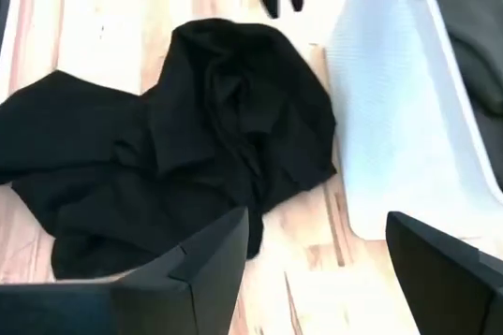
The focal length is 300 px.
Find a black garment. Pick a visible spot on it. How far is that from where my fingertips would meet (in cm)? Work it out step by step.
Where the fingertips would meet: at (319, 221), depth ≈ 10.9 cm
Black garment: at (130, 167), depth ≈ 28.7 cm
Ahead = object depth − fingertip depth = 28.7 − 10.9 = 17.8 cm
Right of the fingertips ≈ -16.2 cm
Down from the fingertips ≈ -2.2 cm
Straight-line distance = √(ahead² + right² + down²) = √(17.8² + (-16.2)² + (-2.2)²) = 24.2 cm
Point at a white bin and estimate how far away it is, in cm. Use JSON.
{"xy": [417, 167], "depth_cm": 26.7}
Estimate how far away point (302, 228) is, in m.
0.377
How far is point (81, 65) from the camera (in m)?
0.363
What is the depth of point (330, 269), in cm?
36.9
